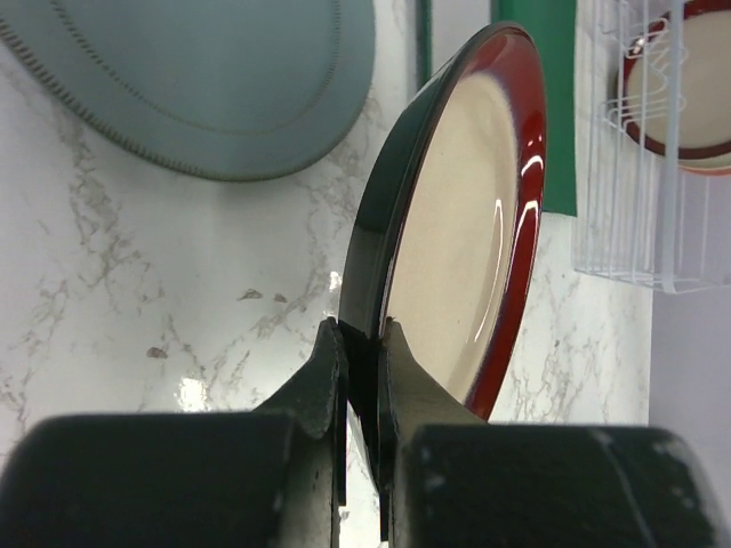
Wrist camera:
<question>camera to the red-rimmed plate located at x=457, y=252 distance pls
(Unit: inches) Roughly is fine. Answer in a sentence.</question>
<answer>The z-distance from the camera to the red-rimmed plate located at x=457, y=252 is 9 in.</answer>
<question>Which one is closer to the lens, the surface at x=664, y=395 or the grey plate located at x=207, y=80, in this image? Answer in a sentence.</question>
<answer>The surface at x=664, y=395 and the grey plate located at x=207, y=80 differ in depth, and the closer of them is the grey plate located at x=207, y=80.</answer>
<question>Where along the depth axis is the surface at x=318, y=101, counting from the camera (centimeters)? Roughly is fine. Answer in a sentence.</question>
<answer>From the viewpoint of this photo, the surface at x=318, y=101 is 29 cm away.</answer>
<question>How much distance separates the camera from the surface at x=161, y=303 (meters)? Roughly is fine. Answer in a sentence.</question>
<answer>The range from the camera to the surface at x=161, y=303 is 0.24 m.</answer>
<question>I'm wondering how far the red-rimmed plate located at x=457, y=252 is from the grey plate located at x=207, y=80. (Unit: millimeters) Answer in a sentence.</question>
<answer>Measured in 3D, the distance from the grey plate located at x=207, y=80 to the red-rimmed plate located at x=457, y=252 is 171 mm.</answer>
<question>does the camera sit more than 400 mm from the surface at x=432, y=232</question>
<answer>no</answer>
